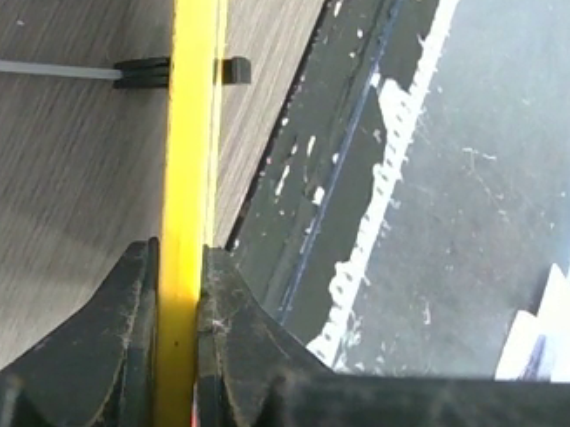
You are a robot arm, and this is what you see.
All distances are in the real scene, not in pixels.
1. Work out how far pixel (417, 168) is from pixel (42, 37). Round it.
33 cm
2. Distance of pixel (417, 168) from the lens? Round it.
58 cm
3. depth from camera for pixel (20, 119)
Round it.
33 cm
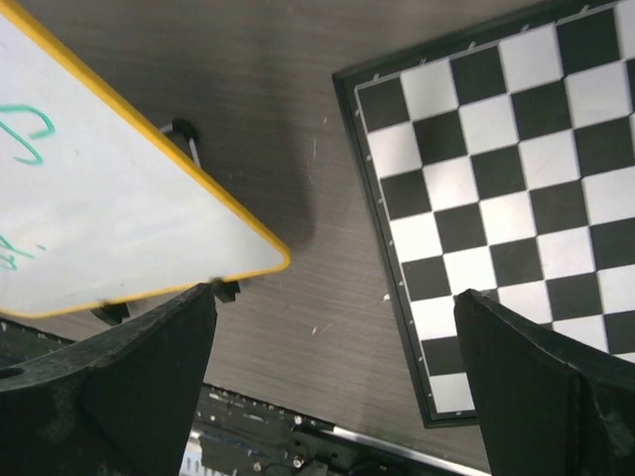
4. Work out how far the whiteboard at (106, 208) is from pixel (3, 342). Round it.
38 cm
5. Distance of the whiteboard at (106, 208) from the lens? Round it.
30 cm
6. depth from camera for pixel (442, 103)
Round it.
31 cm
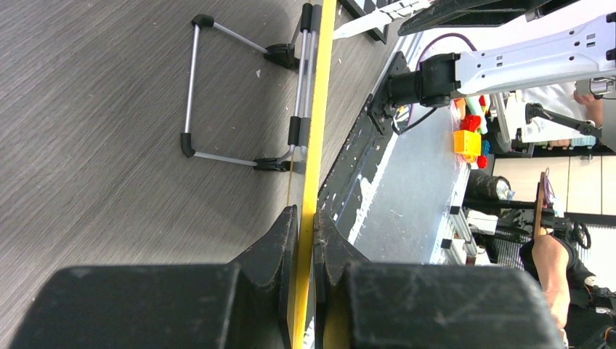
7. Work out how far pixel (526, 80) is from pixel (576, 223). Round it.
301 cm
8. Distance of pixel (522, 185) from the lens? Round it.
351 cm
9. depth from camera for pixel (537, 172)
Round it.
355 cm
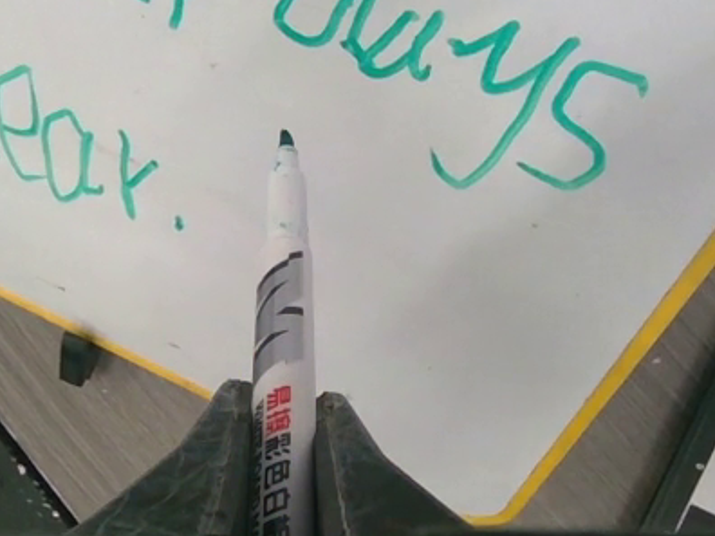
10. Work out how far pixel (123, 452) is from the marker at (287, 293). Round it.
32 cm
11. Distance of pixel (208, 419) from the lens? Round it.
12 cm
12. depth from camera for the marker at (287, 293)
Round it.
13 cm
